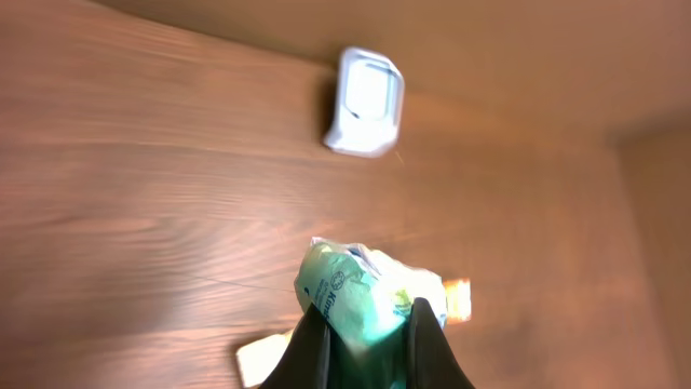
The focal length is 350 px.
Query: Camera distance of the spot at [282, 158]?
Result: ~19.3 in
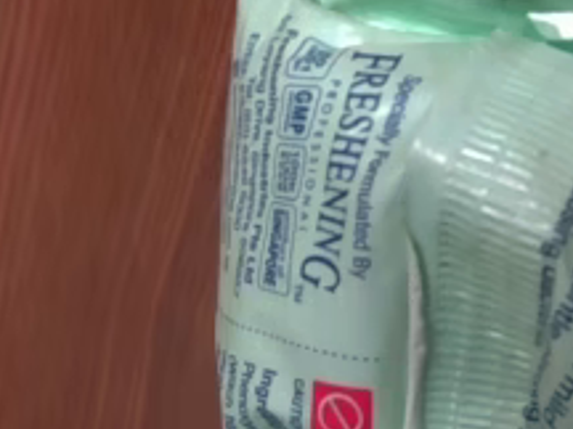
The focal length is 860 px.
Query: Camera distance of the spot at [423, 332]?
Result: ~2.6 in
